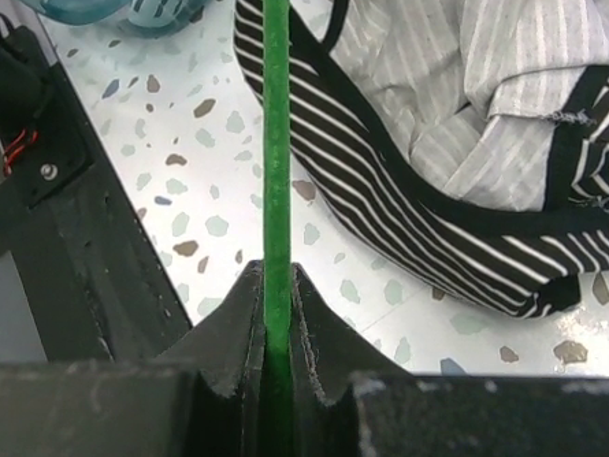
depth to the surface at (44, 155) (m): 0.452
the surface at (606, 312) distance from viewpoint (m): 0.289
farther item, the surface at (382, 246) vs the surface at (138, 350): surface at (138, 350)
